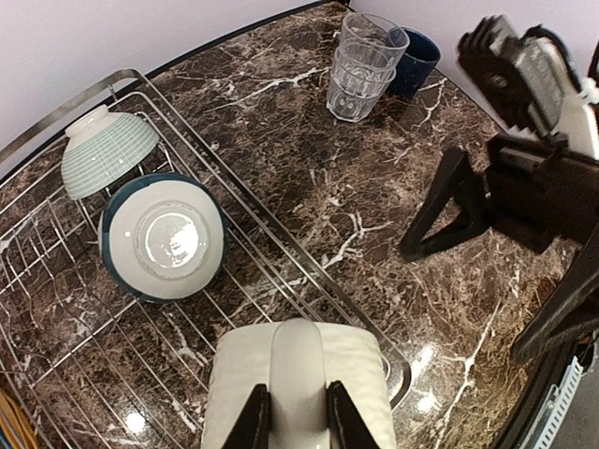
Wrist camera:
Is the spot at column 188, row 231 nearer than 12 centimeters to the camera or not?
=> No
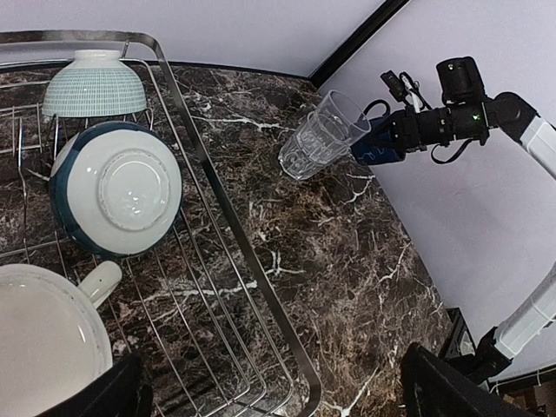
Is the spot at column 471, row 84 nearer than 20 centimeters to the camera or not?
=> No
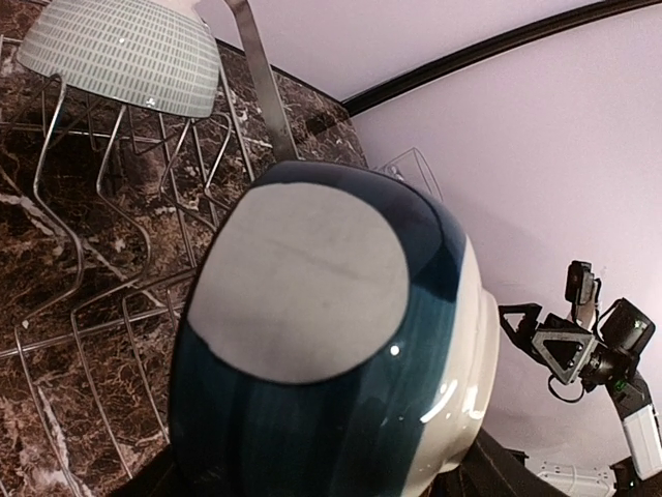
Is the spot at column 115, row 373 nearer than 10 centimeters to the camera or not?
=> No
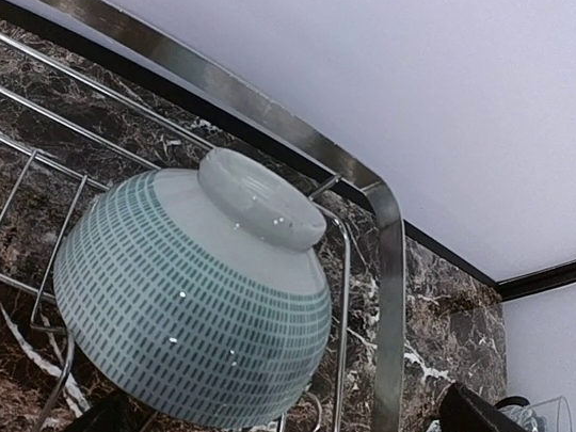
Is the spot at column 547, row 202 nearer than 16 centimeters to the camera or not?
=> No
